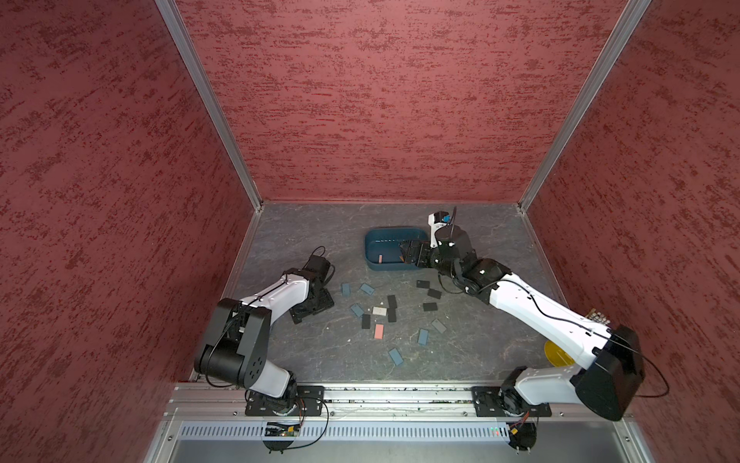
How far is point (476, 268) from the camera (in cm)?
57.5
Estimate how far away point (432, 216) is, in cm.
71.7
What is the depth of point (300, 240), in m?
1.107
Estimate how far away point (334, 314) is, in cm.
91.5
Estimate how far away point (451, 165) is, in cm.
110.2
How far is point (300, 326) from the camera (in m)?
0.889
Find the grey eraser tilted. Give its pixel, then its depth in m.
(436, 323), 0.891 m
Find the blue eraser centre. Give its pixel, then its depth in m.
(357, 310), 0.917 m
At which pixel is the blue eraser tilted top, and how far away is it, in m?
(366, 288), 0.969 m
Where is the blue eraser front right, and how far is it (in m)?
(423, 334), 0.866 m
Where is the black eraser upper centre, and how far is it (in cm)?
(391, 299), 94.8 cm
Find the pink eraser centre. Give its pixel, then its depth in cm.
(379, 328), 88.1 cm
